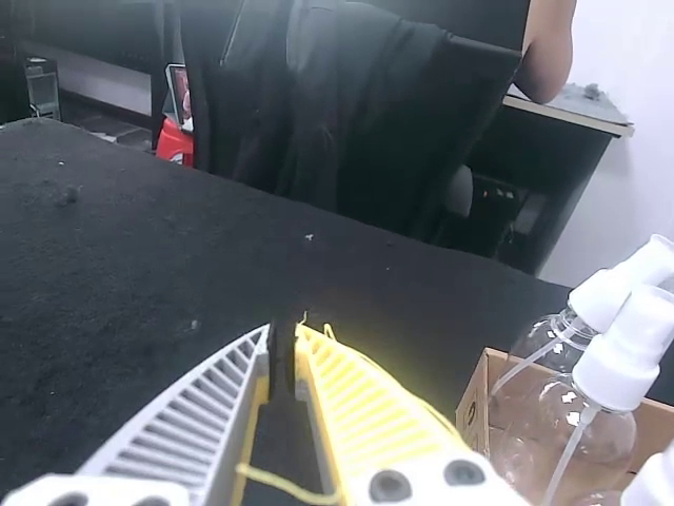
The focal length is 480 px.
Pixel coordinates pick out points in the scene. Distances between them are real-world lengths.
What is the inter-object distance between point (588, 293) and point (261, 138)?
0.557 m

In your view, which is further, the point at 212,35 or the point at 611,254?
the point at 611,254

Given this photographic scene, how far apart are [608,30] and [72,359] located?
1543 mm

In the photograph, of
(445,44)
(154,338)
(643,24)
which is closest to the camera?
(154,338)

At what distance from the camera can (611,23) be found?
131.4 cm

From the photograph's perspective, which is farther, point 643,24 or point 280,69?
point 643,24

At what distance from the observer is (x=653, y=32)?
4.123ft

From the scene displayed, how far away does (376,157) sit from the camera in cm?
67.1

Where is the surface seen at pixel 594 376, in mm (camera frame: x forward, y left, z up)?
(182, -103, -50)

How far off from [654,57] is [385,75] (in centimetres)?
106.9

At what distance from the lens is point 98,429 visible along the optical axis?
0.273 meters

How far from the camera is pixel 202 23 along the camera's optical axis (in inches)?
27.02

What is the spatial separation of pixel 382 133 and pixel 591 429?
1.679ft

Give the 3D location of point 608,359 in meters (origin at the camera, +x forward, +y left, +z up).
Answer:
(0.178, -0.106, -0.042)

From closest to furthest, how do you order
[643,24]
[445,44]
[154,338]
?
[154,338], [445,44], [643,24]

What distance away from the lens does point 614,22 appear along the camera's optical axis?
4.292 feet

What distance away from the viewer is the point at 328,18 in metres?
0.607

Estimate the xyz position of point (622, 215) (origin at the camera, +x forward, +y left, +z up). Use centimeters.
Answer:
(138.5, -86.6, 8.8)

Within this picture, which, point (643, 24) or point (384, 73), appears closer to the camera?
point (384, 73)

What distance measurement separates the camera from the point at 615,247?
4.664ft

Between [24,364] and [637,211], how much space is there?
4.997ft

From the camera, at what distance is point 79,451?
260 mm

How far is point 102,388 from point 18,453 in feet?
0.180
